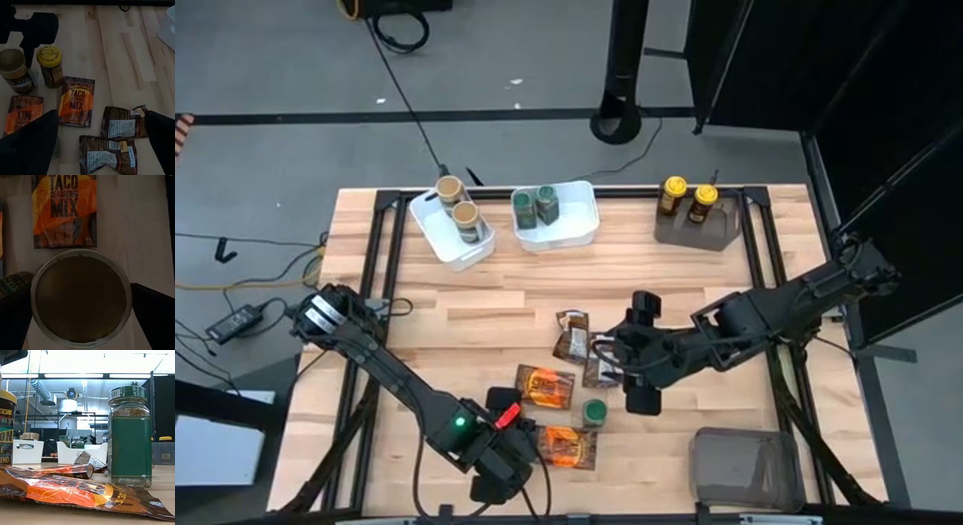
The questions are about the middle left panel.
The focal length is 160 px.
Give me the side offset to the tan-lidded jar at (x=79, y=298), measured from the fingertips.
Left: 0.3 cm.
